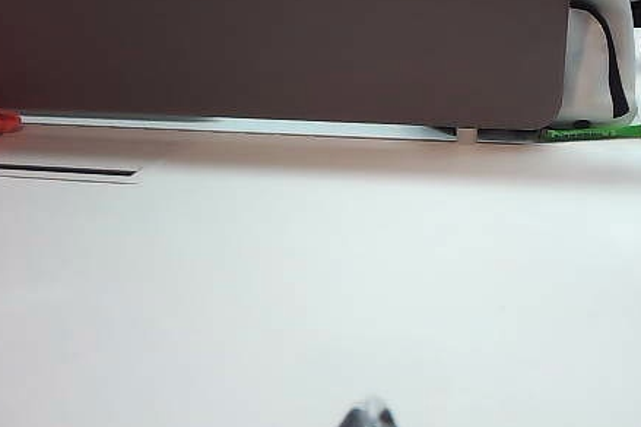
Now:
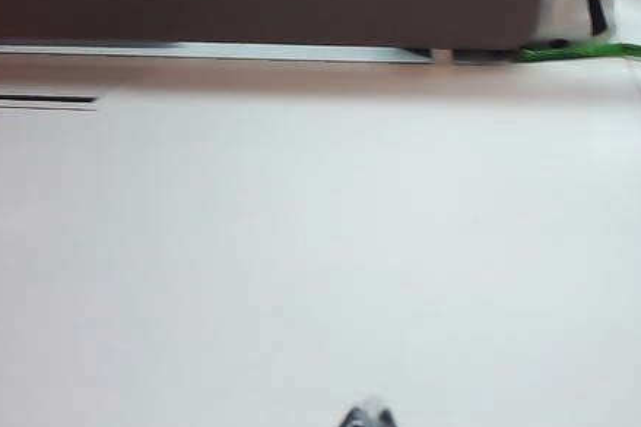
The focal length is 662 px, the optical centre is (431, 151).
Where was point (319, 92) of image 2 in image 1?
[346, 169]
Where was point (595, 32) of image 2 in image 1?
[617, 115]
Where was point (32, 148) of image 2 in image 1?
[71, 221]
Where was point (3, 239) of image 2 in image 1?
[40, 313]
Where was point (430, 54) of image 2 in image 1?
[454, 133]
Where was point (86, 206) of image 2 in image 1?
[120, 282]
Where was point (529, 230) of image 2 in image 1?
[553, 316]
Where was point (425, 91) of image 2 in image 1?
[450, 169]
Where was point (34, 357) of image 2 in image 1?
out of view
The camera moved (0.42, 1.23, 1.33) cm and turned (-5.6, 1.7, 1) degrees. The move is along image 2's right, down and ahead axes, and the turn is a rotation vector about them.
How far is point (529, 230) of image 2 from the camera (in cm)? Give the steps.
In image 1: (553, 316)
Lens distortion: small
Without the rotation = (553, 316) rotated by (5.6, -1.7, -1) degrees = (533, 246)
Disparity in y = 246 − 230 = 16 px
Pixels from centre = 246 − 151 = 95 px
Depth = (focal length × move down − pixels from centre × move ahead) ÷ disparity = (662 × 1.23 − 95 × 1.33) ÷ 16 = (814.26 − 126.35) ÷ 16 = 687.91 ÷ 16 = 43.0 cm
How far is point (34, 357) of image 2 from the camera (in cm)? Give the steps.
In image 1: out of view, so can't triangulate
Estimated depth ≈ 33.2 cm
